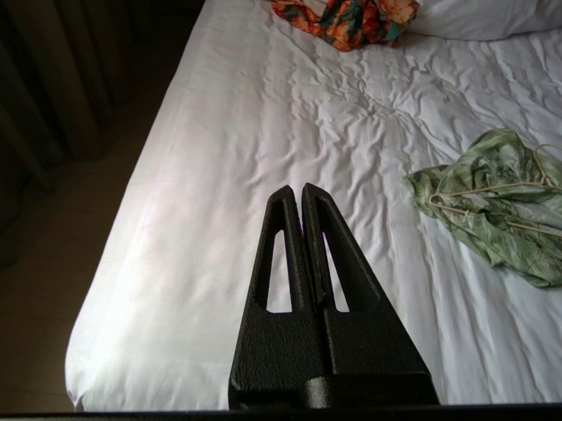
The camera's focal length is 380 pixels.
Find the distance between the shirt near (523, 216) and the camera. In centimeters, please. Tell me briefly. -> About 68.1 cm from the camera.
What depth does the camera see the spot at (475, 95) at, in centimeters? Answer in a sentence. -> It's roughly 94.4 cm from the lens.
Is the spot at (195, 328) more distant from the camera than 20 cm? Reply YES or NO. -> YES.
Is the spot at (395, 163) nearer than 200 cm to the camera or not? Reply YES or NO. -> YES.
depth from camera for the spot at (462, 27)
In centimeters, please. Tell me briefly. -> Somewhere near 106.4 cm.
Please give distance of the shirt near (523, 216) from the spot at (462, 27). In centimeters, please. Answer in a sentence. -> I get 64.8 cm.
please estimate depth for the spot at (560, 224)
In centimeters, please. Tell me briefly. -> 67.6 cm from the camera.
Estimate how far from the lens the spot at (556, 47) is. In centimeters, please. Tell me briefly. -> 109.9 cm from the camera.
